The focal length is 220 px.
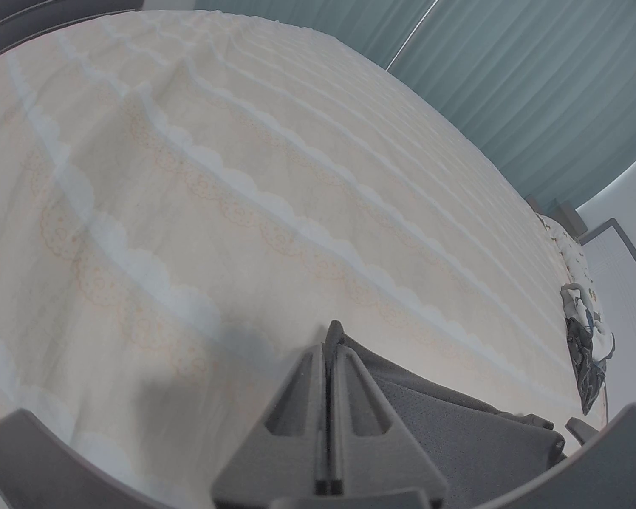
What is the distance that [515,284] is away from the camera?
0.271 meters

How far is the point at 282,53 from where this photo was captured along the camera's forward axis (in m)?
0.302

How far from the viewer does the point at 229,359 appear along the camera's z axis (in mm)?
87

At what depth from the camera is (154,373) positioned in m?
0.071

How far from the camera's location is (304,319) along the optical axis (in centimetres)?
11.1

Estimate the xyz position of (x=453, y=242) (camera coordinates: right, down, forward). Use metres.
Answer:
(0.155, -0.012, 0.226)

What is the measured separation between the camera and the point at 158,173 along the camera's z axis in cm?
10.8

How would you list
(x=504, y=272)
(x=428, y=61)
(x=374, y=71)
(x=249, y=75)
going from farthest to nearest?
(x=428, y=61)
(x=374, y=71)
(x=504, y=272)
(x=249, y=75)

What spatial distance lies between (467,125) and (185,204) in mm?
1585

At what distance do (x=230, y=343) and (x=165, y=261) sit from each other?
4.8 cm

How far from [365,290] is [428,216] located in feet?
0.459

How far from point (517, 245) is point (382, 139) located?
0.392 metres

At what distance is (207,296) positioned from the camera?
0.095 metres

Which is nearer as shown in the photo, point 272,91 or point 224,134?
point 224,134

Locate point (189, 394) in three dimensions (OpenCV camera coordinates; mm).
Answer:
(-51, 57, 74)

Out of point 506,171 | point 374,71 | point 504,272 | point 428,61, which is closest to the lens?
point 504,272

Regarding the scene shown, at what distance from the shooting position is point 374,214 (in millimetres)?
179

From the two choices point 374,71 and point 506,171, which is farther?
point 506,171

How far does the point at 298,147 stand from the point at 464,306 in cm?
20.8

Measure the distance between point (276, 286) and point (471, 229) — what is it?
29.1 centimetres

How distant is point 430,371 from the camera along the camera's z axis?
129 millimetres

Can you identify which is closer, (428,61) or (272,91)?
(272,91)

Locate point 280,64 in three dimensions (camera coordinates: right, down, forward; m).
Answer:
(-0.061, -0.288, 0.264)
